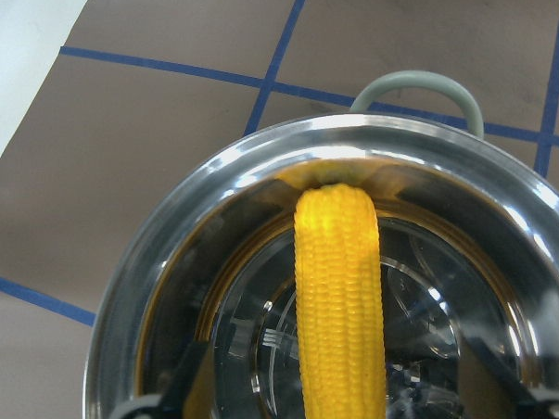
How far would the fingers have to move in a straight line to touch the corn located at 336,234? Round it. 0.08 meters
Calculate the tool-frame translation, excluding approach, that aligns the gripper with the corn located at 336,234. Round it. right 0.01 meters and up 0.03 meters
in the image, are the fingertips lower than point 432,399 no
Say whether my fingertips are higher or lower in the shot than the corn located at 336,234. lower
